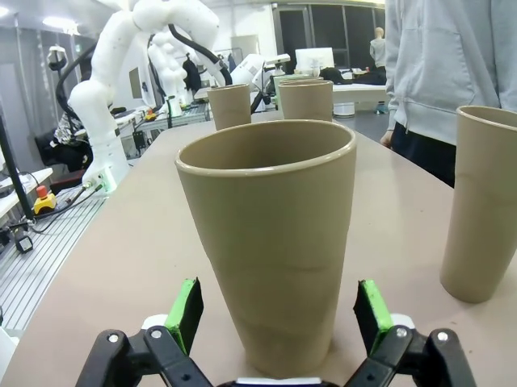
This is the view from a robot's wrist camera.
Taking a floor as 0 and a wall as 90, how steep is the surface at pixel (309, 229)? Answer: 85°
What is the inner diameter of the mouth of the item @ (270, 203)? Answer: 83 millimeters
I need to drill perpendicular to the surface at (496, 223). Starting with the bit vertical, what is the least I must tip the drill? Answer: 86°
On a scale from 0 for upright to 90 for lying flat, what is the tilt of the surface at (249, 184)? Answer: 3°
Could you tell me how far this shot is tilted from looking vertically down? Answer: 65°
